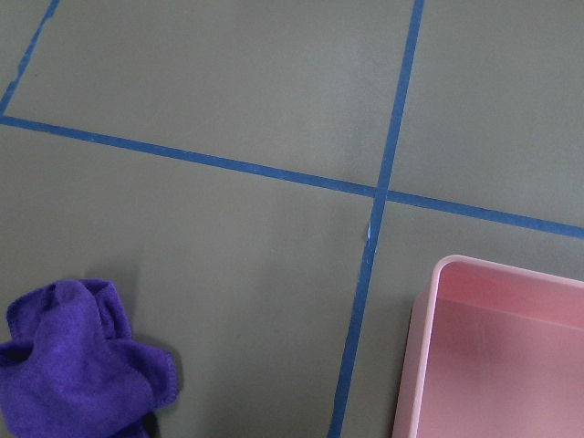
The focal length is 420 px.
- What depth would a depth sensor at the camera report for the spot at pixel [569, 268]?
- 35.0 cm or so.
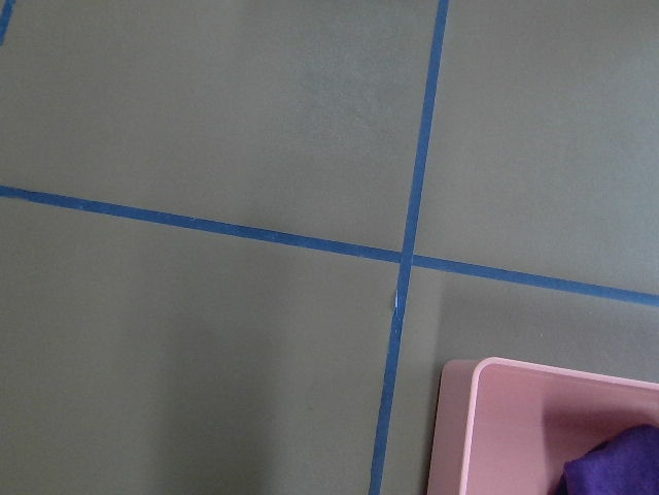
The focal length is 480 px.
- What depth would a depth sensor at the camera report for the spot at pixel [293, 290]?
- 41.0 cm or so.
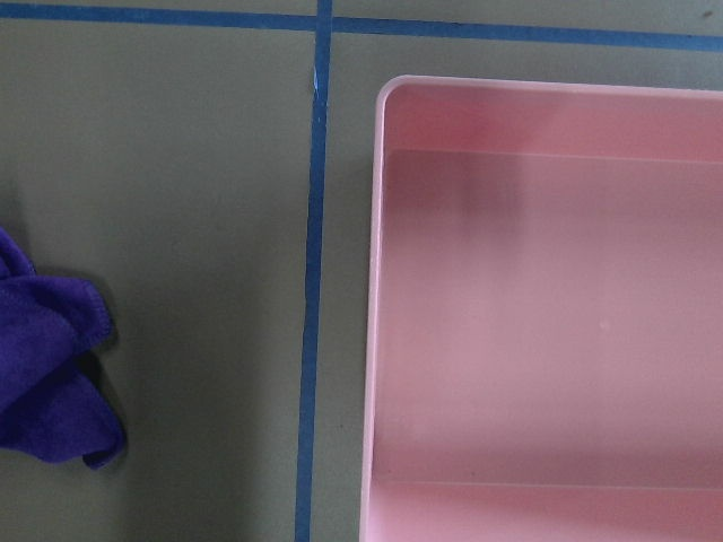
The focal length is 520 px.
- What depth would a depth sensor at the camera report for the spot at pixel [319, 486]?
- 34.5 cm or so.
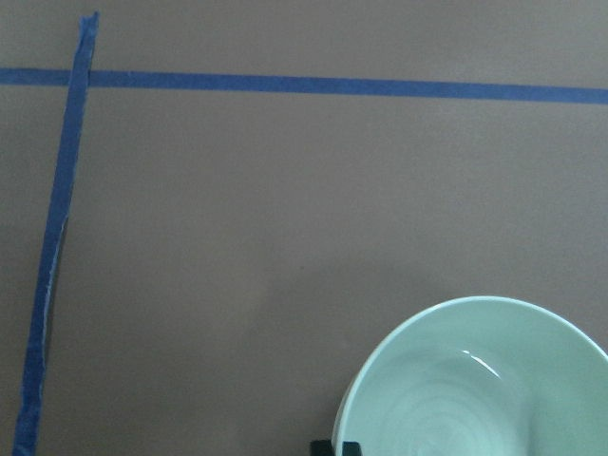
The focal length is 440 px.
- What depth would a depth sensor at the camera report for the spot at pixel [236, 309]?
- 21.0 cm or so.
